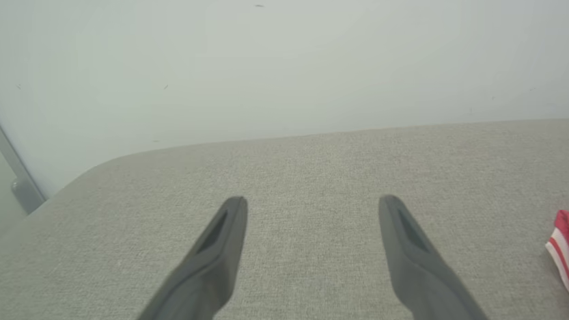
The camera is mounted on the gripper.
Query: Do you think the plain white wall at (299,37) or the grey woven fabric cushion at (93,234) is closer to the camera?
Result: the grey woven fabric cushion
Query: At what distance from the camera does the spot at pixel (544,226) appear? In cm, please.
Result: 23.3 cm
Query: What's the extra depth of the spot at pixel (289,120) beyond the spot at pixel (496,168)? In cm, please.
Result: 37.0 cm
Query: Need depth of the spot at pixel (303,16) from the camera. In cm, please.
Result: 58.7 cm
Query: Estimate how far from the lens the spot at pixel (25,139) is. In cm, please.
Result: 80.9 cm
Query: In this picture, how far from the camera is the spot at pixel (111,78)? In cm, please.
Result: 70.0 cm
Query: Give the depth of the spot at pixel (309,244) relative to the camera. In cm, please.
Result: 26.7 cm
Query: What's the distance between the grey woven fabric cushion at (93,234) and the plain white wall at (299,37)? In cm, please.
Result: 44.4 cm
